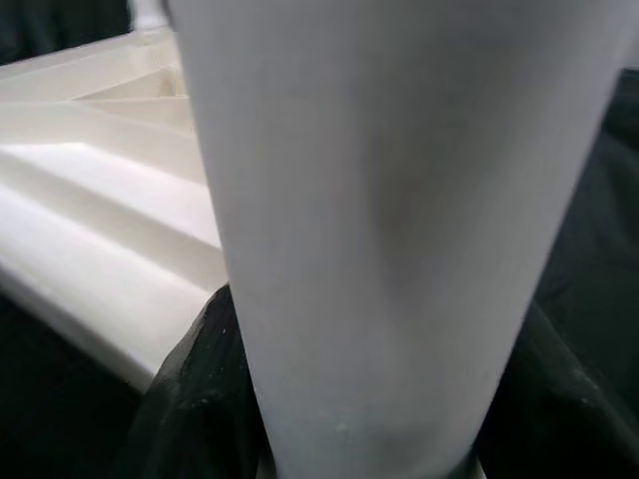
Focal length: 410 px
Input: How far does the camera sit from the spot at (248,359)?
[A] 60 mm
[B] 139 mm
[C] 92 mm
[D] 212 mm
Output: A
Input: Camera distance of the spot at (452,436)?
[A] 275 mm
[B] 125 mm
[C] 57 mm
Output: C
Input: From this vantage point, how far off is the spot at (379,70)?
[A] 26 mm
[B] 44 mm
Output: B
Input: the depth at the spot at (486,151)?
[A] 50 mm
[B] 23 mm
[C] 10 mm
Output: A
